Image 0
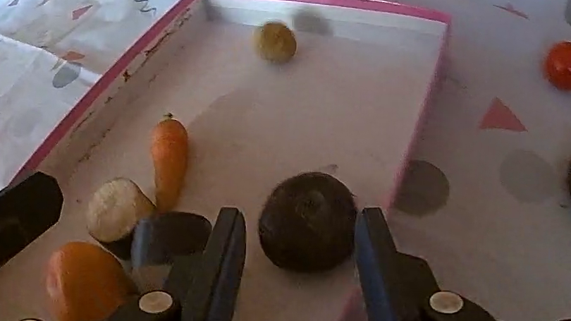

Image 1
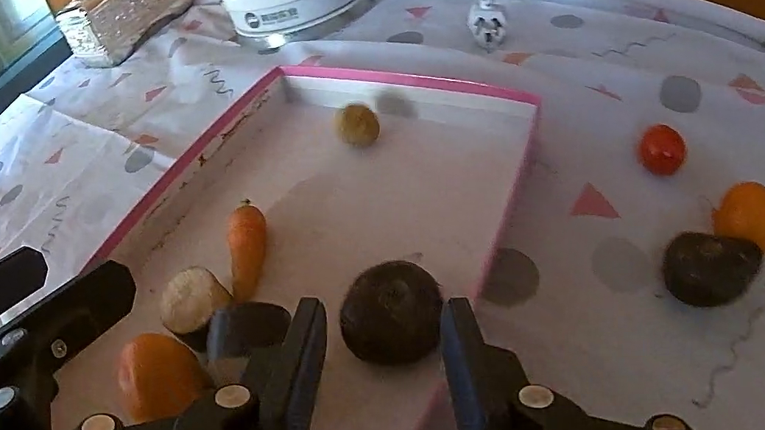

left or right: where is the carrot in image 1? left
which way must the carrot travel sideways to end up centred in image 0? right
